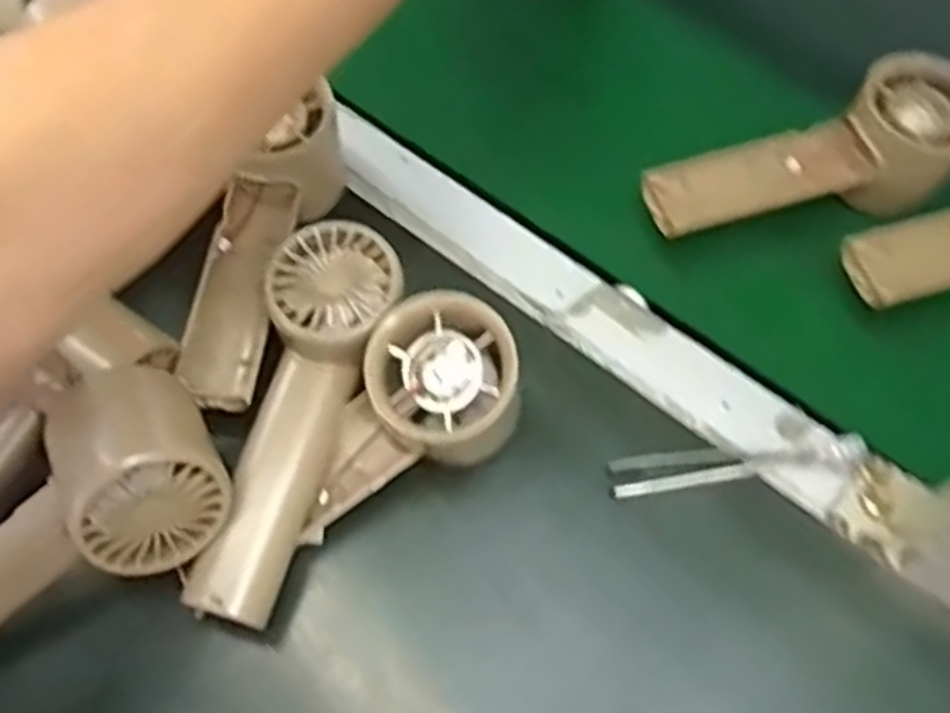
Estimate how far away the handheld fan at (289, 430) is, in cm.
34.8
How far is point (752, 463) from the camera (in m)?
0.353
